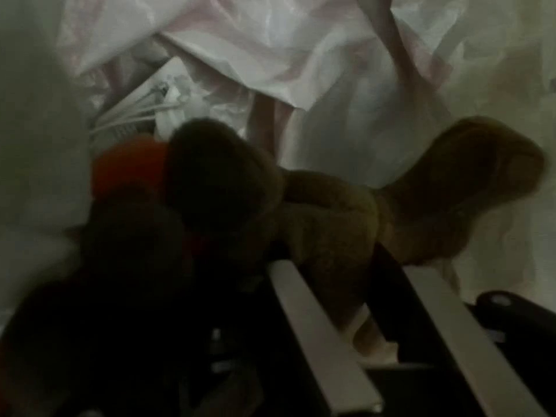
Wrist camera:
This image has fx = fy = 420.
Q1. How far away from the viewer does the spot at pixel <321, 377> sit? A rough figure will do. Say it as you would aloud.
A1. seventy-nine millimetres

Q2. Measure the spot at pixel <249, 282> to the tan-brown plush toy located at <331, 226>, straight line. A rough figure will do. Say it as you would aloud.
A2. thirty-one millimetres

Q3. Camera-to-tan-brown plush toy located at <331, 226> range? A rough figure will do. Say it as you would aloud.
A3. one hundred thirty millimetres

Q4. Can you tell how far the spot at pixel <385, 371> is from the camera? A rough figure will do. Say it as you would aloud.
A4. ninety-five millimetres

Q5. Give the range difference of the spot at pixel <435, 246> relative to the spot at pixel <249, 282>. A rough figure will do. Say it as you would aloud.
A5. thirty-one millimetres

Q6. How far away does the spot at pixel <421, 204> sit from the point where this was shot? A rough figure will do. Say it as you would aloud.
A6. one hundred forty-eight millimetres

